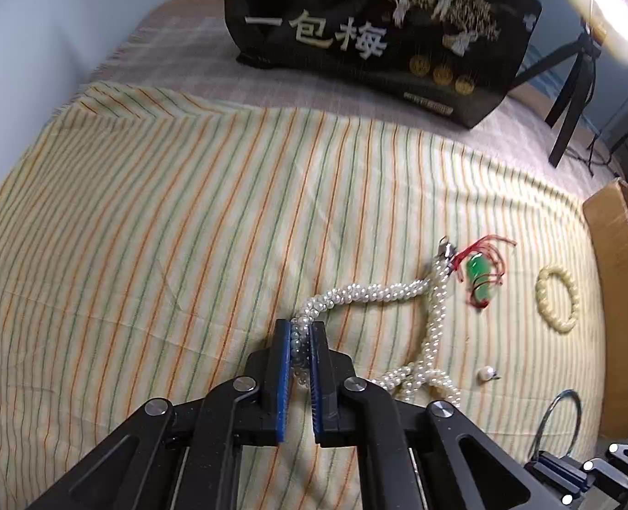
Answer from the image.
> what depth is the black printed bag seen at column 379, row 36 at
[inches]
It's roughly 6.5 inches from the lens.
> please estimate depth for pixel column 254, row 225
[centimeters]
Approximately 14.5 centimeters.
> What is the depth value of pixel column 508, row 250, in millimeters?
167 millimeters, roughly.
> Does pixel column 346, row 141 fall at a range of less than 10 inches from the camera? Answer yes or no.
yes
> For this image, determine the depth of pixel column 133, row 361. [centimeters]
11.0 centimeters.
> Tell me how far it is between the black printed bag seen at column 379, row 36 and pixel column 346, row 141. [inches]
Around 3.8 inches.
